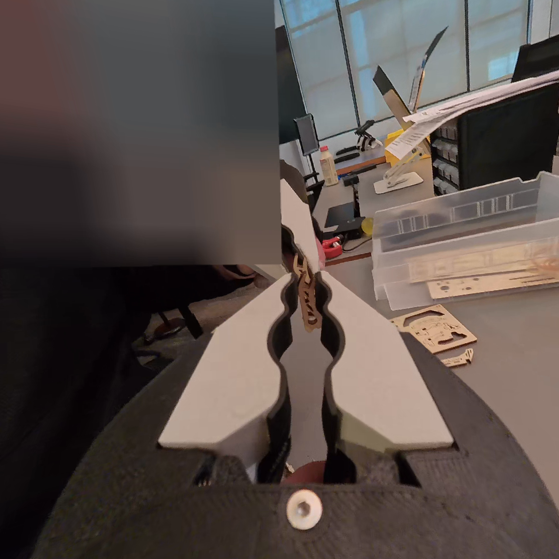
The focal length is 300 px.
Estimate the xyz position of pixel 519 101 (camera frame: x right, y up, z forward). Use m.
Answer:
(0.420, 0.307, 0.510)

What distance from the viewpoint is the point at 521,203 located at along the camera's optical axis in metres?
0.492

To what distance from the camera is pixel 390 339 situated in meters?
0.088

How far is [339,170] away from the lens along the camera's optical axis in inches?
68.01

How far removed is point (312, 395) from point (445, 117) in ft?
1.845

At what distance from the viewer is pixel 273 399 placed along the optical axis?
0.071m

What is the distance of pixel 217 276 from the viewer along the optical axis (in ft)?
1.171

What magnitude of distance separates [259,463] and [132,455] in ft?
0.844

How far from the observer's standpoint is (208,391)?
74mm

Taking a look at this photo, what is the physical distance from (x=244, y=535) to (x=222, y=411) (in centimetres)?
2.8

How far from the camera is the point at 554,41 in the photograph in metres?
1.135

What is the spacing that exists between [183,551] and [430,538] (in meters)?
0.038

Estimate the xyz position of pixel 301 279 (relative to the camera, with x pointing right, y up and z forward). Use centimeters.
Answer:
(1.3, -0.1, 16.7)

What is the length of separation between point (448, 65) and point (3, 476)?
18.026 feet

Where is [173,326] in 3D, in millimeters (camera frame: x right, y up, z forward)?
(-775, -366, 2269)

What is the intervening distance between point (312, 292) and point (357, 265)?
0.493 m

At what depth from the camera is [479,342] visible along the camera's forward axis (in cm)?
32.6

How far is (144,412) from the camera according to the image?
0.070 m
